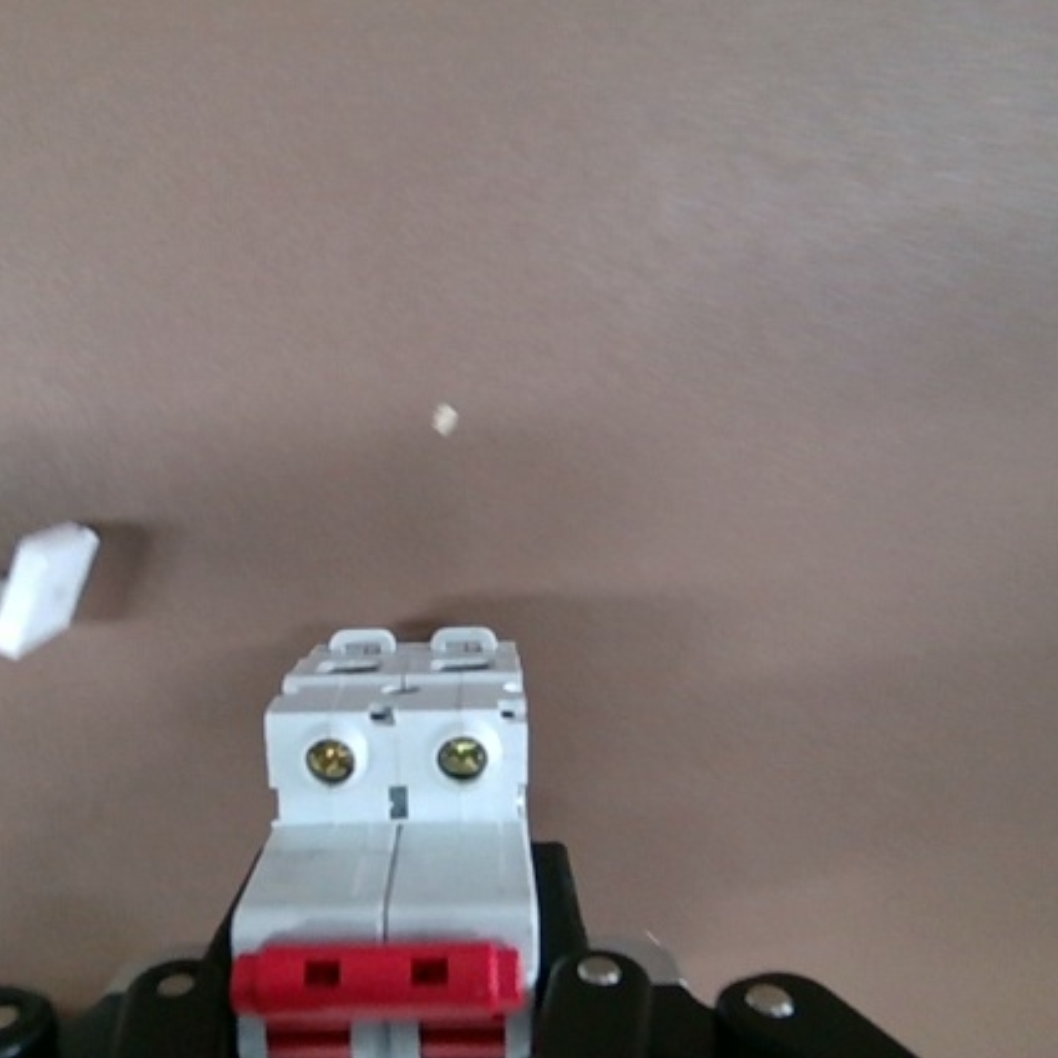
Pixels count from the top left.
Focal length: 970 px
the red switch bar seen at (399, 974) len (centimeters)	3.3
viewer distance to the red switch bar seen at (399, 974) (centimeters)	10.6
